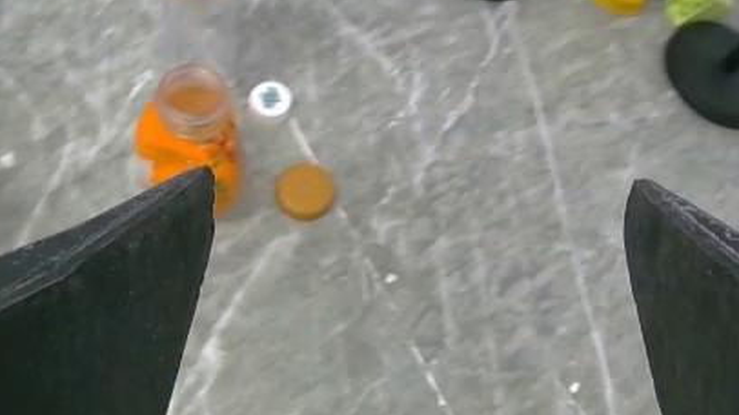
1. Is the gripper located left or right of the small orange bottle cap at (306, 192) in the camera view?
Right
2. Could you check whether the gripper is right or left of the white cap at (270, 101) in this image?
Right
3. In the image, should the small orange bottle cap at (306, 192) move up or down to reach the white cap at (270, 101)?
Up
